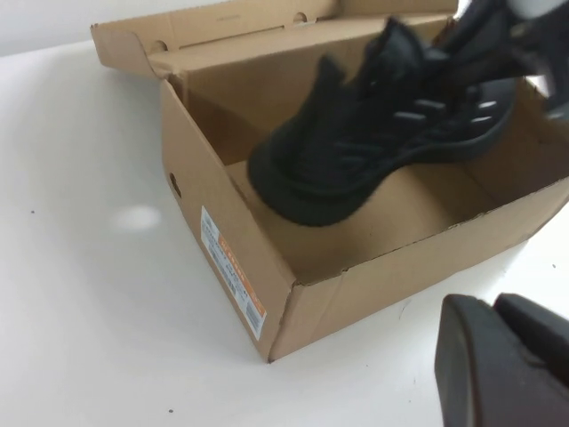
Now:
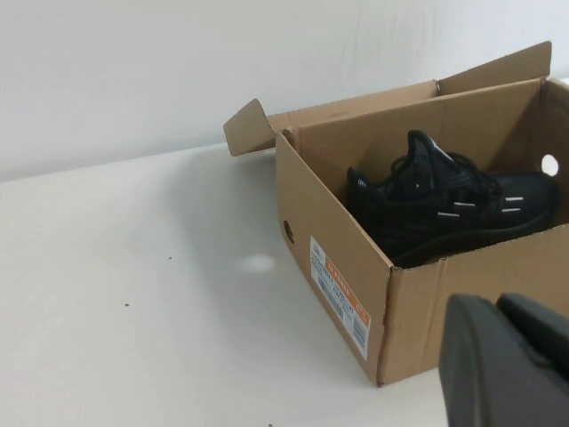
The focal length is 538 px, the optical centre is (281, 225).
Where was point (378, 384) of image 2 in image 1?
[268, 361]
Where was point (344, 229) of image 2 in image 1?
[242, 223]
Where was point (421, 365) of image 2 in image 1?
[311, 341]
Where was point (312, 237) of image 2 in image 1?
[204, 208]
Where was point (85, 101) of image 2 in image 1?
out of view
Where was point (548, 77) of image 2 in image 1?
[455, 15]
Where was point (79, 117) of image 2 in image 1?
out of view
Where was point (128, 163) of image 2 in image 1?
out of view
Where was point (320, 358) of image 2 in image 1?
[211, 333]
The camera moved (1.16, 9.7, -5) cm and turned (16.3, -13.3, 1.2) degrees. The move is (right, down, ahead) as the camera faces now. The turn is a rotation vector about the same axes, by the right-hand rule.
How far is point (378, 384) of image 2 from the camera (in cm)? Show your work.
Same point in image 1: (268, 361)
Lens distortion: small
With the camera's turn undone = (268, 361) rotated by (-16.3, 13.3, -1.2) degrees = (407, 547)
Shift in y = 547 - 384 = 163 px
Pixels from centre = 547 - 225 = 322 px
Depth = (focal length · move down - pixels from centre · move ahead) / shift = (538 · 9.7 - 322 · (-5)) / 163 = (5218.6 - (-1610)) / 163 = 6828.6 / 163 = 41.9 cm
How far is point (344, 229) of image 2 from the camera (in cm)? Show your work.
Same point in image 1: (242, 223)
Lens distortion: small
With the camera's turn undone = (242, 223) rotated by (-16.3, 13.3, -1.2) degrees = (371, 381)
Shift in y = 381 - 229 = 152 px
Pixels from centre = 381 - 225 = 156 px
Depth = (focal length · move down - pixels from centre · move ahead) / shift = (538 · 9.7 - 156 · (-5)) / 152 = (5218.6 - (-780)) / 152 = 5998.6 / 152 = 39.5 cm
